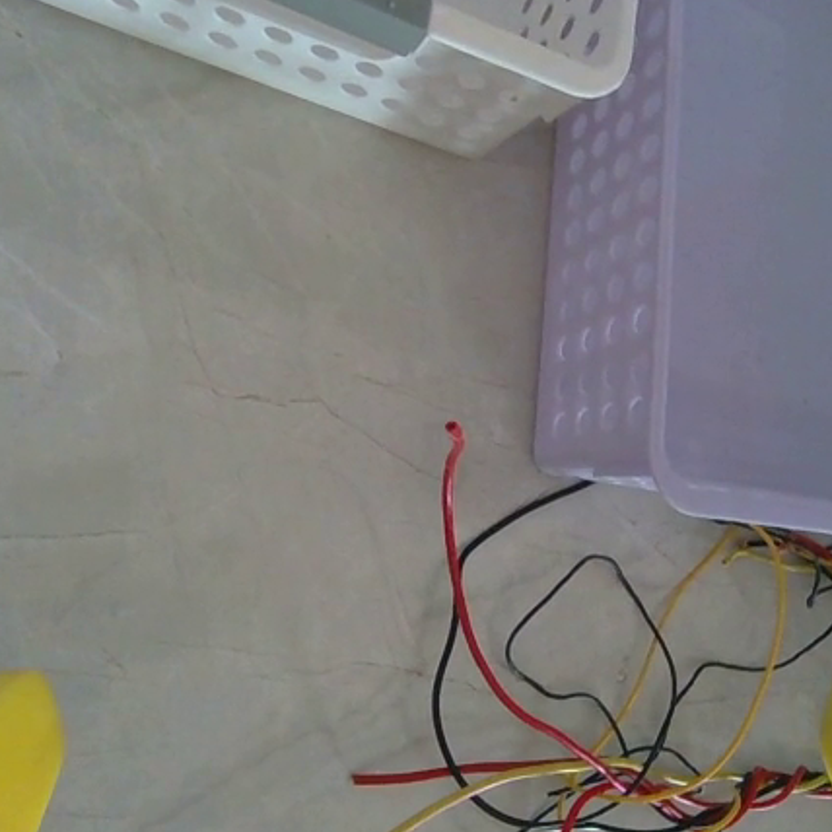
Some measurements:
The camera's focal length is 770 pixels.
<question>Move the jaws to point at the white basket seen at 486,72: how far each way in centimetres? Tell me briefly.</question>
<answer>Correction is 1.5cm right and 6.6cm up.</answer>
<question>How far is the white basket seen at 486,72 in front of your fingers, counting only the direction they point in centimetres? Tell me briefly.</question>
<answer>18.2cm.</answer>
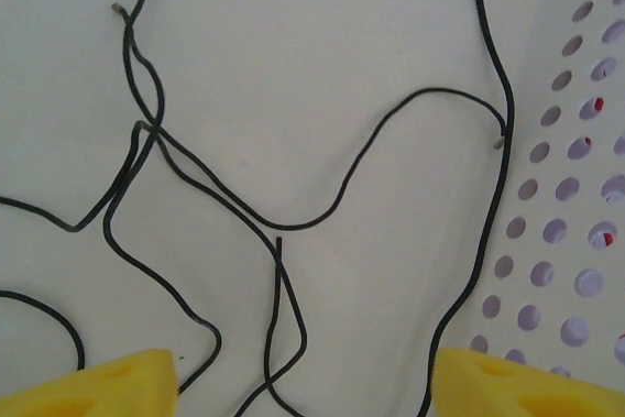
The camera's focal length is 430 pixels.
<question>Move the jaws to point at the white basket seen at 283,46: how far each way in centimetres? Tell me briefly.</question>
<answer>Correction is 0.6cm left and 5.7cm up.</answer>
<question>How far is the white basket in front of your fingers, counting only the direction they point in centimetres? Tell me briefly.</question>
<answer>8.7cm.</answer>
